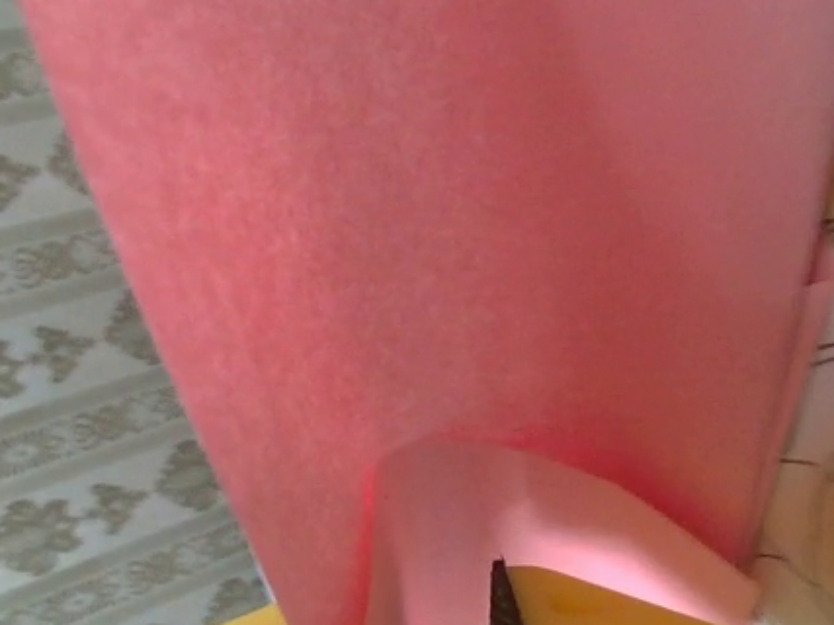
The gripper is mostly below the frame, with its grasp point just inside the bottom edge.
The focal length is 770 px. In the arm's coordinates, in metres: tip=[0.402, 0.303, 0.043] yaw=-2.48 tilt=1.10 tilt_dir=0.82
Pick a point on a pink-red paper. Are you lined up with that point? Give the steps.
Pink-red paper: at (456, 129)
Where the gripper would land, going straight down: (624, 519)
Error right in the image: about -0.008 m
Error up in the image: about 0.056 m
Image right, in the arm's axes = (cos(yaw), sin(yaw)) = (cos(-2.48), sin(-2.48)) = (-0.789, -0.614)
Image up, in the arm's axes = (-sin(yaw), cos(yaw)) = (0.614, -0.789)
Move = error right * image right + error up * image up = -0.008 * (-0.789, -0.614) + 0.056 * (0.614, -0.789) = (0.041, -0.039) m
Goal = tip + move = (0.402, 0.303) + (0.041, -0.039) = (0.443, 0.264) m
Length of the move = sqrt(0.041^2 + (-0.039)^2) = 0.057 m
Lined up (within 0.02 m)? 0.057 >= 0.02, so no
